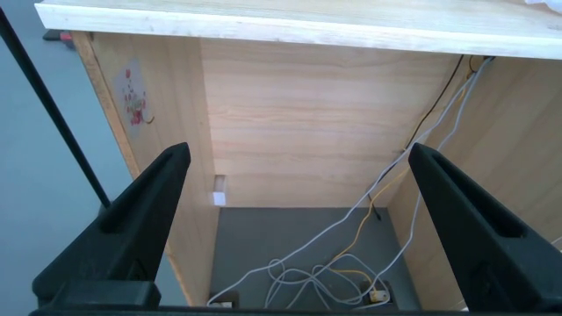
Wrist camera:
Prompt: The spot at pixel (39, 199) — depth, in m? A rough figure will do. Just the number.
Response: 1.16

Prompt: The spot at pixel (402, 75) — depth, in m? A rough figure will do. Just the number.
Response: 0.80

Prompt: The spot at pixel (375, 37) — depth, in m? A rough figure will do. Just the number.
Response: 0.23

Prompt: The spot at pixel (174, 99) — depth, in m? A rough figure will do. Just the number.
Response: 0.51

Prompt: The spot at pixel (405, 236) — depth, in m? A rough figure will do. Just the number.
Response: 1.09

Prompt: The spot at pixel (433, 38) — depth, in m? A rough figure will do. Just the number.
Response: 0.24

